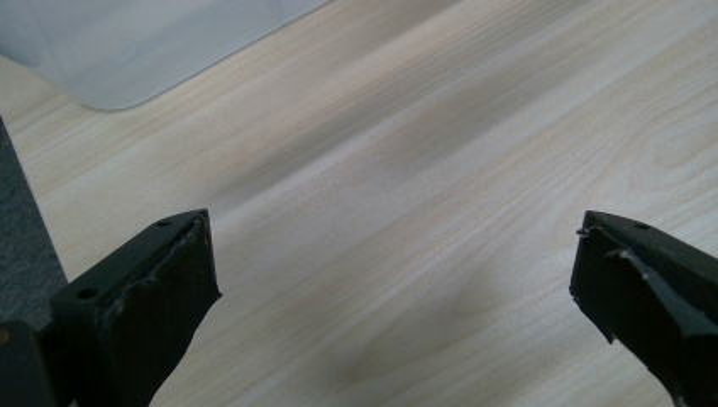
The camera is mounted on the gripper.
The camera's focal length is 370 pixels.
- Estimate depth: the box at [127, 43]. Use cm. Round it. Digits only.
= 16
- Is the camera closer to pixel [307, 377] than to pixel [535, 41]? (yes/no)
= Yes.
- distance camera pixel [176, 77]
Use cm. Round it. Digits only.
= 15
- Any idea how far the box at [127, 43] is from pixel [422, 75], in cm? Round it. Digits only.
= 13
- camera to pixel [642, 304] longer than camera to pixel [46, 151]? (yes/no)
= No.
- So how far away from us is pixel [386, 309] in this picture, in cm? Round it. Digits only.
= 13
- What is the distance between the camera and pixel [422, 75], in cm? Round it. Digits only.
= 15
